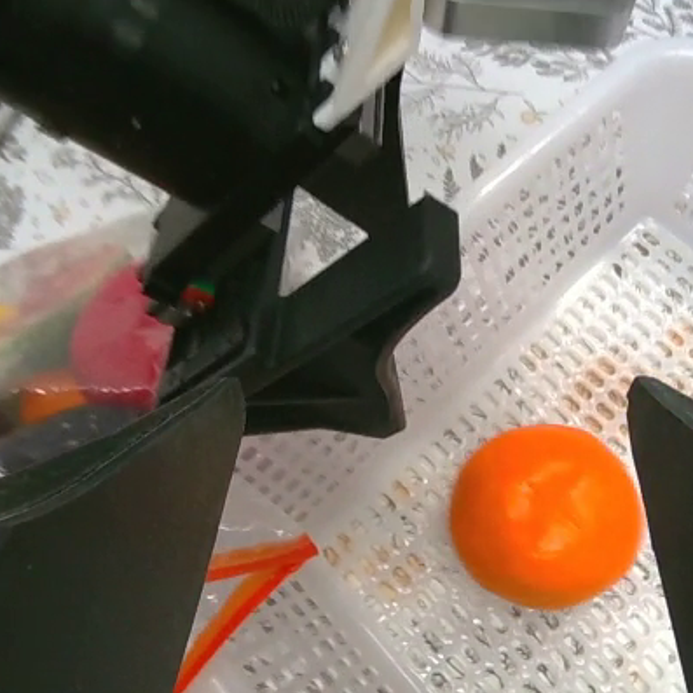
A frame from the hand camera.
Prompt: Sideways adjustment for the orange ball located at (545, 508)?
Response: Something like 4.5 cm to the right.

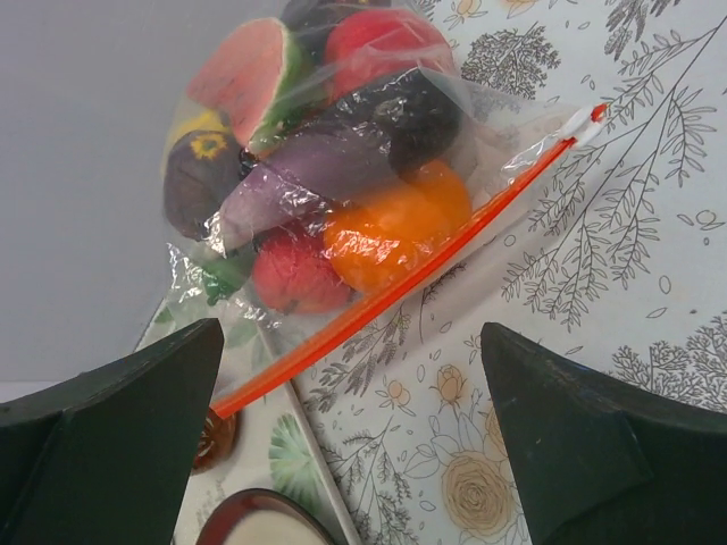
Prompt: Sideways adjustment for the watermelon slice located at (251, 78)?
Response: Something like 5.5 cm to the left.

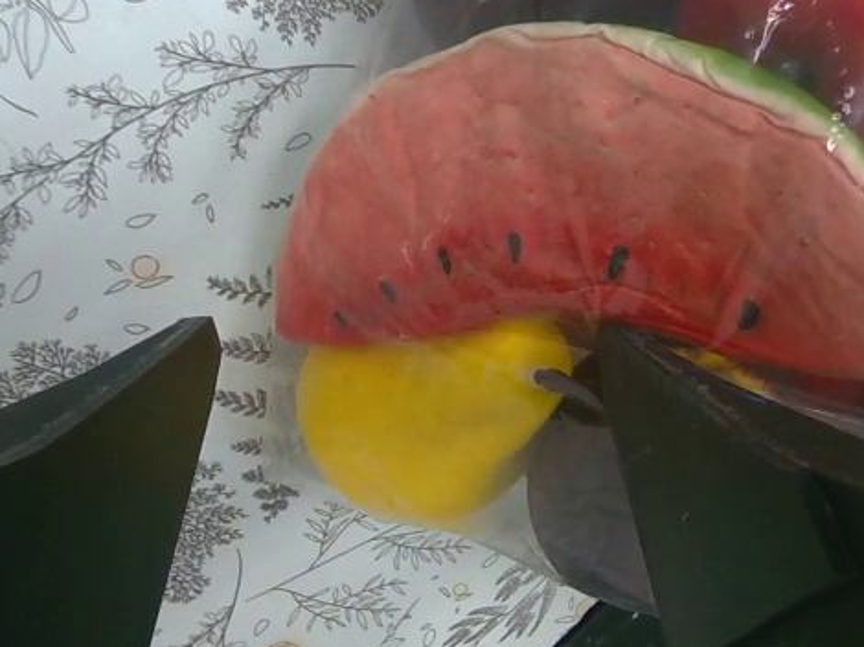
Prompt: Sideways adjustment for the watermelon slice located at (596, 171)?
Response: Something like 3.6 cm to the right.

